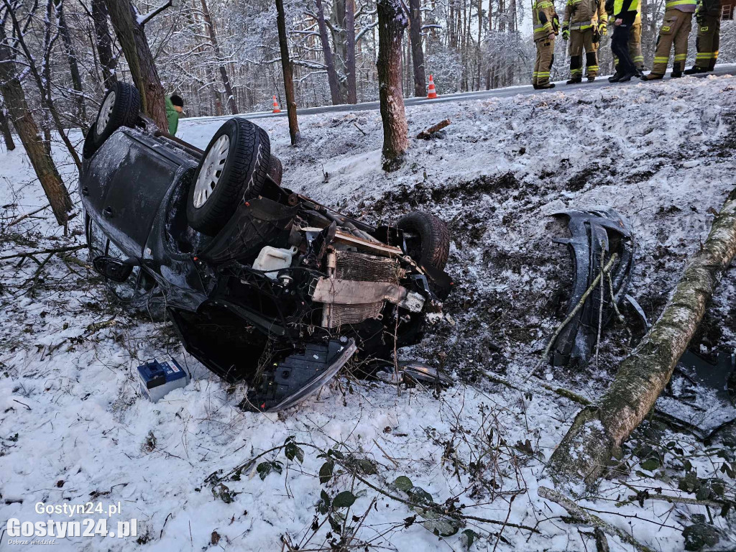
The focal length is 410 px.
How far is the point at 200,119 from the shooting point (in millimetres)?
13492

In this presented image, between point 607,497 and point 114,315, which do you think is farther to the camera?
point 114,315

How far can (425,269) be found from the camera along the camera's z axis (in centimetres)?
373

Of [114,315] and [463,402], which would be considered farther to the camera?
[114,315]

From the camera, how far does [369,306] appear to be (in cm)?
315

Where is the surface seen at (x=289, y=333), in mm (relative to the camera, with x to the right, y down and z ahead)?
(-520, 377, 2721)

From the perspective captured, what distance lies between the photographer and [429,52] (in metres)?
25.5

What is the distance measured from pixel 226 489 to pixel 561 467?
1755 mm

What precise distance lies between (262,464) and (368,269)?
142 centimetres

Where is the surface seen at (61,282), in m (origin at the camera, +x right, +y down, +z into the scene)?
(-3.49, 0.08, 4.69)

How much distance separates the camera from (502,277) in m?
4.34

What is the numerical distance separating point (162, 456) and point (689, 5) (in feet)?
27.8

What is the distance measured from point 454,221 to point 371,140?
323 centimetres

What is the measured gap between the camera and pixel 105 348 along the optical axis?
3.53 metres

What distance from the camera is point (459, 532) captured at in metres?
1.90

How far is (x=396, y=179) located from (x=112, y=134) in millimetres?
3540

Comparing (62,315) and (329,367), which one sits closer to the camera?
(329,367)

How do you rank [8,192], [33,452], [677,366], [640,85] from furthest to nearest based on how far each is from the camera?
1. [8,192]
2. [640,85]
3. [677,366]
4. [33,452]

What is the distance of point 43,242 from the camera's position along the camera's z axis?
6.30 meters

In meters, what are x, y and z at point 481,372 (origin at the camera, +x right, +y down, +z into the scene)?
(1.00, 0.85, 3.61)

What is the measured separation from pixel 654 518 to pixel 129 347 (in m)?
3.69

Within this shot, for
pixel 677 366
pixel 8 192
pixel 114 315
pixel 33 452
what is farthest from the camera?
pixel 8 192

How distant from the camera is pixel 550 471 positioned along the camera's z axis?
2141 millimetres
